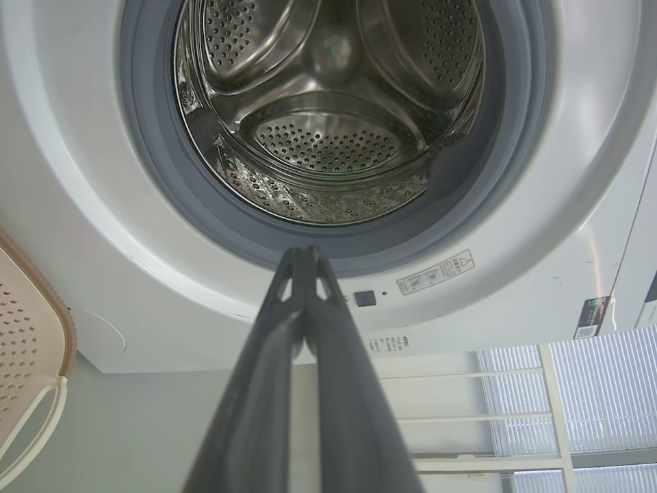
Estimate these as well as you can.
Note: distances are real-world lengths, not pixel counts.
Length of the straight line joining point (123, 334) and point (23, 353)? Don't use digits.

Eleven centimetres.

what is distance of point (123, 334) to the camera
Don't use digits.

Forty-four centimetres.

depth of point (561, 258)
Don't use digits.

Thirty-two centimetres.

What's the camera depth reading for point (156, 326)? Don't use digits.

Forty-three centimetres.

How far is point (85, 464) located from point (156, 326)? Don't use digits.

Thirty centimetres.

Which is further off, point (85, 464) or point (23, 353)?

Point (85, 464).

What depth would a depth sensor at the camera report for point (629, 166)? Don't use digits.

Twenty-six centimetres.

